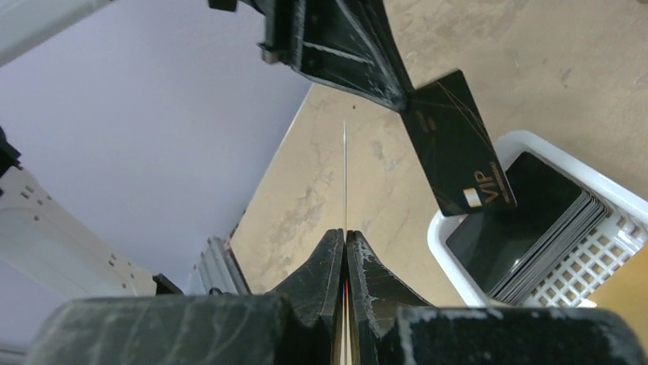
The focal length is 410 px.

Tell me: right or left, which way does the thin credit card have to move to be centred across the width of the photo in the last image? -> Left
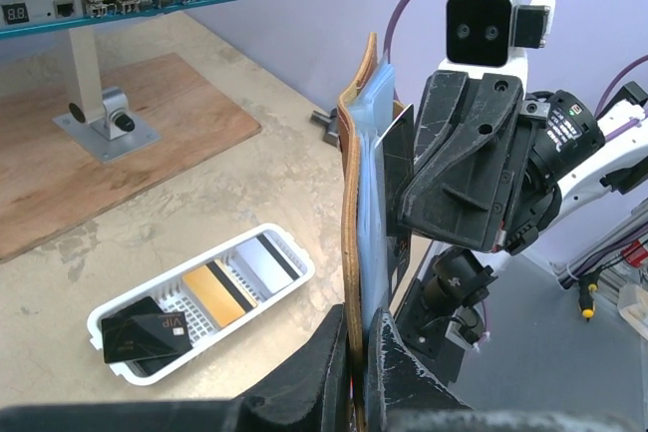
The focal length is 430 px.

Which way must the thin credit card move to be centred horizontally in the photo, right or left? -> Right
